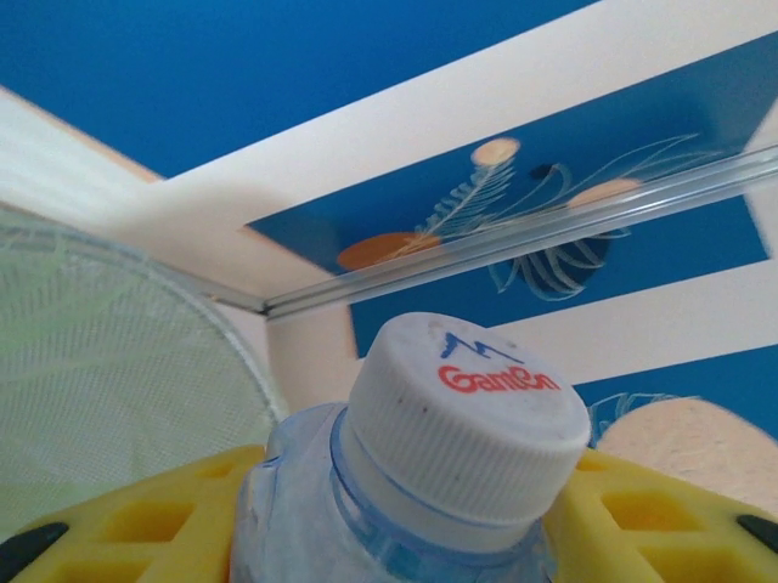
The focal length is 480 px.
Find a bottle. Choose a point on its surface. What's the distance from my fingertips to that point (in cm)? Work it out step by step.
Where the fingertips would meet: at (397, 468), depth ≈ 9.4 cm
Bottle: at (426, 479), depth ≈ 6.2 cm
Ahead = object depth − fingertip depth = 6.2 − 9.4 = -3.2 cm
Right of the fingertips ≈ 0.3 cm
Down from the fingertips ≈ -1.0 cm
Total distance = √(ahead² + right² + down²) = √((-3.2)² + 0.3² + (-1.0)²) = 3.4 cm
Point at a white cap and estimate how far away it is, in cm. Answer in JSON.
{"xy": [466, 436], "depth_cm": 6.0}
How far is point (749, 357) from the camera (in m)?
0.62
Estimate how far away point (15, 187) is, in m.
0.43
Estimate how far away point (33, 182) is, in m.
0.43
